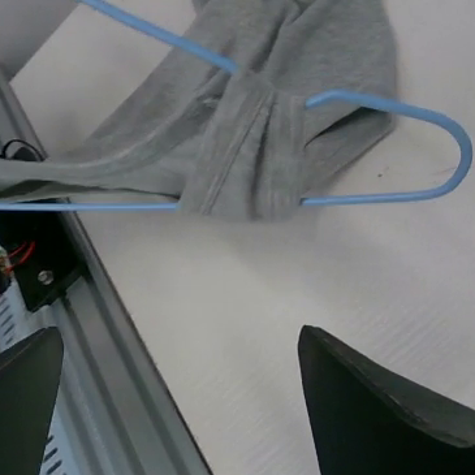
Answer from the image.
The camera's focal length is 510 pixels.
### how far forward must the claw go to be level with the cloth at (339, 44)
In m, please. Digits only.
0.296

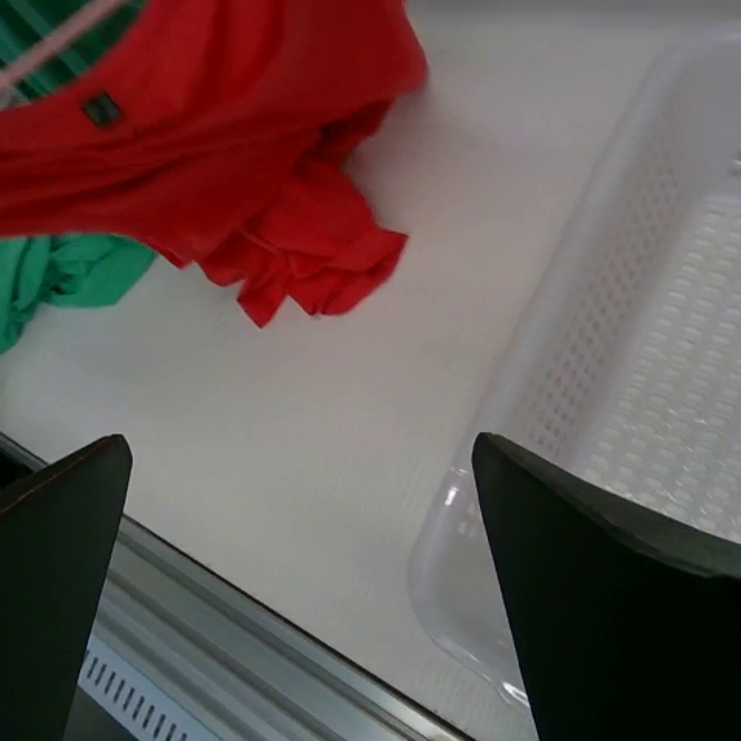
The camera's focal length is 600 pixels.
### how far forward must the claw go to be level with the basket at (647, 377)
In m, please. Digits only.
0.150

